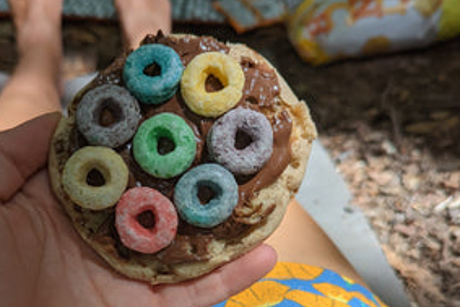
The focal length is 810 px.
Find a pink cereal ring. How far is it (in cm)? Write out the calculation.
Location: (145, 220)
Edges: (130, 189), (160, 249)
Size in the image = sqrt((160 - 130)^2 + (249 - 189)^2) = 67 px
Actual size: about 2.4 cm
Distance = focal length * actual size / size in the image = 810 * 2.4 / 67 = 29.0 cm
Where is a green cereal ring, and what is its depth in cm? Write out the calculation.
Location: (164, 145)
Edges: (158, 176), (169, 112)
Size in the image = sqrt((169 - 158)^2 + (176 - 112)^2) = 65 px
Actual size: about 2.3 cm
Distance = focal length * actual size / size in the image = 810 * 2.3 / 65 = 28.7 cm
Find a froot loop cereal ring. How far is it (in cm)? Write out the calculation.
Location: (241, 140)
Edges: (226, 168), (259, 112)
Size in the image = sqrt((259 - 226)^2 + (168 - 112)^2) = 65 px
Actual size: about 2.3 cm
Distance = focal length * actual size / size in the image = 810 * 2.3 / 65 = 28.7 cm
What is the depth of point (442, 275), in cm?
42.5
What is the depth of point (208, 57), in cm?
28.6
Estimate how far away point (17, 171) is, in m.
0.298
